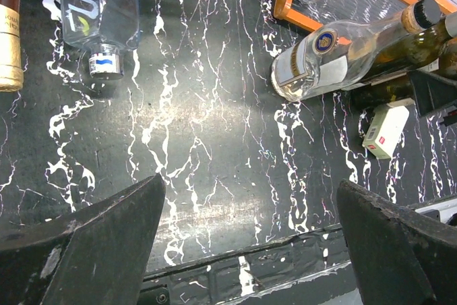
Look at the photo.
**Question:** Which has fewer pixel columns between it and the image's right edge: the dark bottle located at (x=410, y=54) or the labelled bottle located at (x=100, y=3)?
**Answer:** the dark bottle

**Question:** Approaching the wine bottle located at (x=326, y=62) to sweep it over to the dark bottle located at (x=410, y=54): come at it from the left or right, in camera terms?
**Answer:** left

**Question:** If a cursor that belongs on the wine bottle located at (x=326, y=62) sat on the labelled bottle located at (x=100, y=3) instead, which way would it be off, right or left?
**Answer:** left

